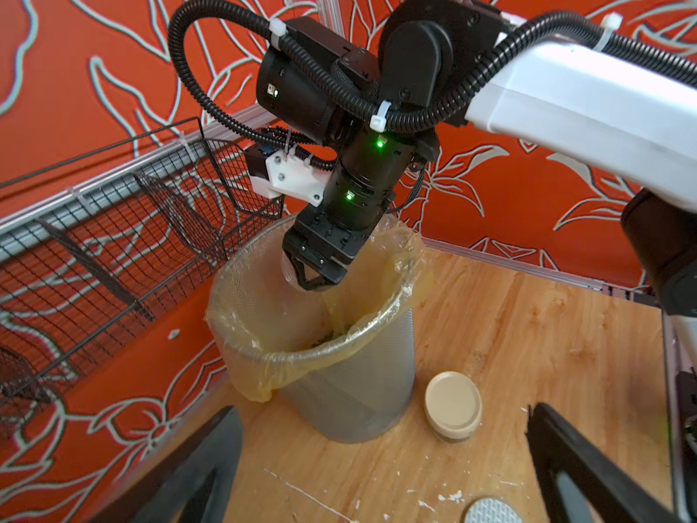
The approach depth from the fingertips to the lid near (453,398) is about 9.0 inches.
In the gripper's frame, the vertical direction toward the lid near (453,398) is down.
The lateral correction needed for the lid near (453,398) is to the right.
